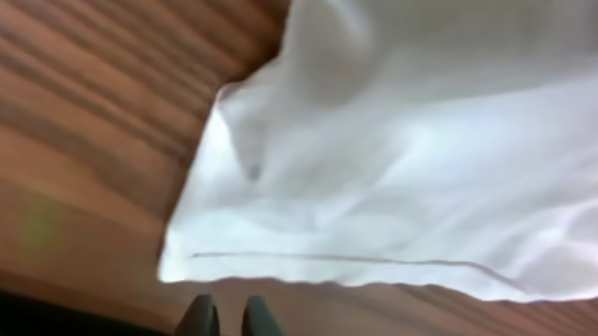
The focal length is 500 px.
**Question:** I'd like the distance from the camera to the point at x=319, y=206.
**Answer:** 17.6 cm.

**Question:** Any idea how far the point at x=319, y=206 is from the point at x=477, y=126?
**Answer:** 5.6 cm.

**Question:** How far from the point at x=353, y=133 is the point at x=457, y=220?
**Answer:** 6.8 cm.

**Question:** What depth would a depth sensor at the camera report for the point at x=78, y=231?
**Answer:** 18.0 cm.

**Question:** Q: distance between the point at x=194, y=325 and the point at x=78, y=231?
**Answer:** 12.1 cm.

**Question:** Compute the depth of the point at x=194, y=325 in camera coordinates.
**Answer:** 7.8 cm.

